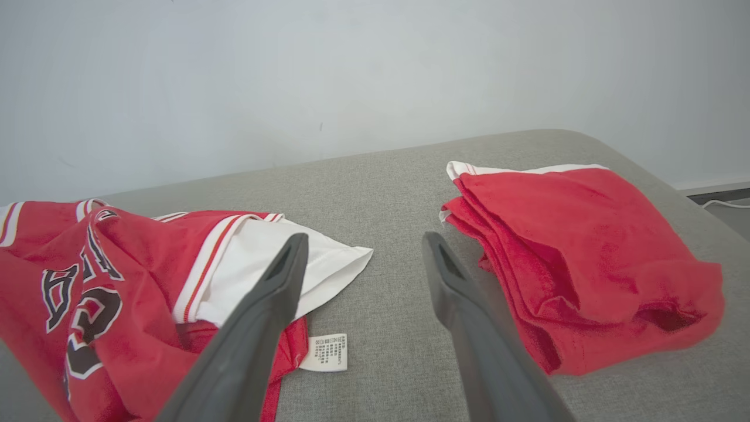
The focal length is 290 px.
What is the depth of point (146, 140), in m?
0.551
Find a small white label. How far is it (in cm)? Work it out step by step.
Location: (324, 359)
Edges: (308, 352), (347, 352)
Apparent size = 347 - 308 = 39 px
Physical size ~ 2.6 cm
Distance from the camera = focal length * physical size / apparent size = 290 * 2.6 / 39 = 19.3 cm
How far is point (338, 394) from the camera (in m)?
0.171
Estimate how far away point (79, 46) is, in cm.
44.9
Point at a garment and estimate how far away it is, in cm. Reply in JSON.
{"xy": [613, 293], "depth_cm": 15.0}
